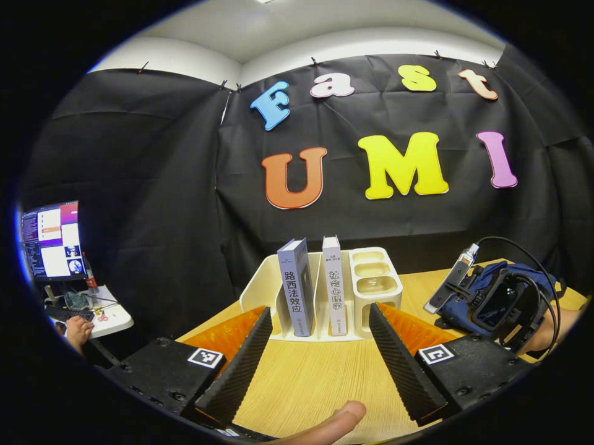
Camera-to-spot at 421,355 range?
around 0.055 m
What's the camera's distance to the spot at 405,347?
around 0.070 m
At what distance from the camera does the spot at 432,228 appear?
around 0.608 m
Let me check the distance from the spot at 432,228 to the spot at 391,271.
around 0.394 m
Find the distance between the spot at 153,263 and the camera.
around 0.630 m
how far apart the spot at 421,355 and the spot at 450,185
around 0.765 m
